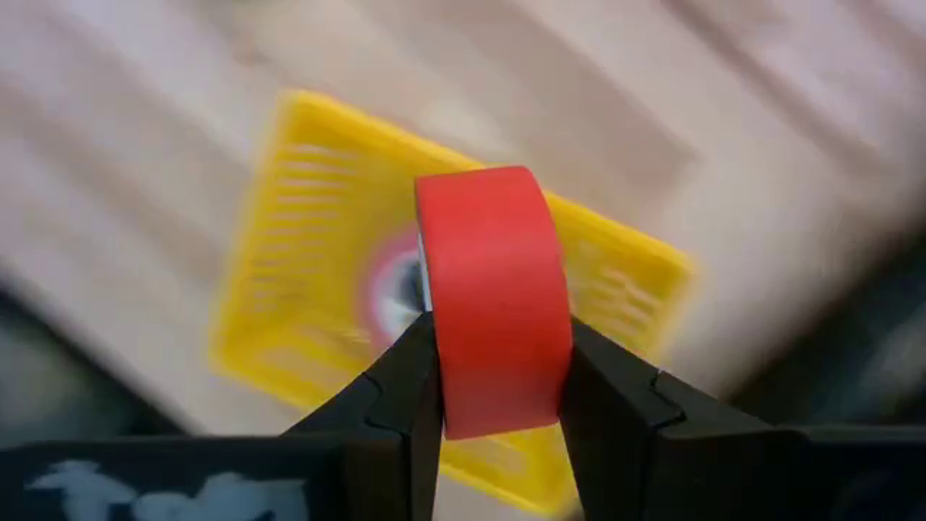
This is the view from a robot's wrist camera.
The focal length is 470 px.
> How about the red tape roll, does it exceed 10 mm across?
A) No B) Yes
B)
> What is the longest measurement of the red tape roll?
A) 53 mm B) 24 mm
A)
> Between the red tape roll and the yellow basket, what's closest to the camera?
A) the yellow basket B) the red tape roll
B)
